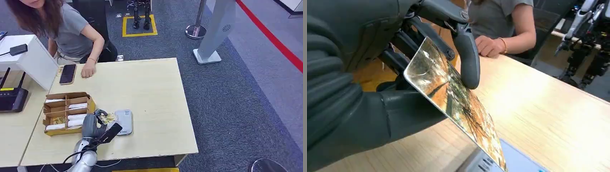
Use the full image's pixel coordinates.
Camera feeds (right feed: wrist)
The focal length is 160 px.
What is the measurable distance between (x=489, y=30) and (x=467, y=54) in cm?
65.1

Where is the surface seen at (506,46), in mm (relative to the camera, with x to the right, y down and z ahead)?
(164, -132, 525)

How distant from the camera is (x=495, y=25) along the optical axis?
0.707 metres

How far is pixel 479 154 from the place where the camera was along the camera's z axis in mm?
134

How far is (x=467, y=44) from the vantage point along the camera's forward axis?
0.447 ft

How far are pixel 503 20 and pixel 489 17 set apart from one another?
0.063m

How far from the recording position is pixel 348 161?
0.449ft

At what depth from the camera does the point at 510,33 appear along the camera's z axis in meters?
0.728

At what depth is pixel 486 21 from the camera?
27.92 inches

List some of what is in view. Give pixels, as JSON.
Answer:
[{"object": "card", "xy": [456, 100]}]

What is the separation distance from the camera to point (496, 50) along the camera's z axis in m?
0.468

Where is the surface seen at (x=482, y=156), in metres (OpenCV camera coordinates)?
(0.021, 0.061, 0.133)

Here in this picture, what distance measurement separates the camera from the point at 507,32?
0.719 m
